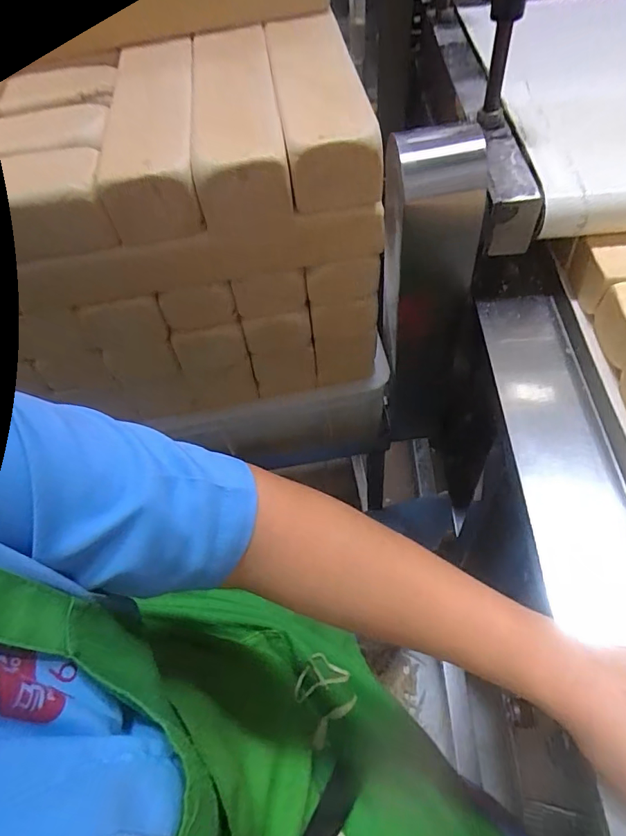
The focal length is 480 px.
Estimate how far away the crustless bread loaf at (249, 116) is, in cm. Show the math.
Endpoints: (217, 33), (250, 230)
Real size ≈ 19.3 cm
Apparent size = sqrt((250 - 217)^2 + (230 - 33)^2) = 200 px
Depth = focal length * real size / apparent size = 480 * 19.3 / 200 = 46.3 cm
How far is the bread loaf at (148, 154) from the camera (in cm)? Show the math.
Endpoints: (141, 46), (152, 243)
Real size ≈ 18.9 cm
Apparent size = sqrt((152 - 141)^2 + (243 - 46)^2) = 197 px
Depth = focal length * real size / apparent size = 480 * 18.9 / 197 = 46.1 cm
